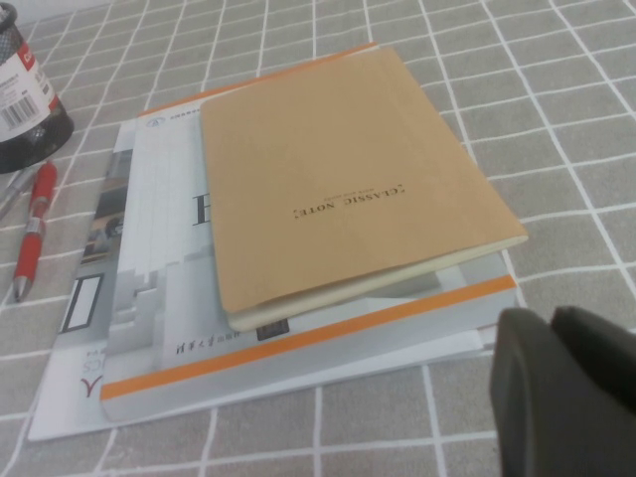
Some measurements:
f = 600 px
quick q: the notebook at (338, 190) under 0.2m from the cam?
no
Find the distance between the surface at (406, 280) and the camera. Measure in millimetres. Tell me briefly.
The surface at (406, 280) lies at roughly 282mm from the camera.
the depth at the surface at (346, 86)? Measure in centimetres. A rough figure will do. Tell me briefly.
The surface at (346, 86) has a depth from the camera of 42cm.
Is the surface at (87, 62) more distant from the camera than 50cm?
yes
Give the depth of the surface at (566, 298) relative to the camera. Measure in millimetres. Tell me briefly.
Seen from the camera, the surface at (566, 298) lies at a depth of 283mm.
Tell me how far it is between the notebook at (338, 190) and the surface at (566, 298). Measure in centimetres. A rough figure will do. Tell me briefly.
Going straight from the notebook at (338, 190) to the surface at (566, 298) covers 13cm.
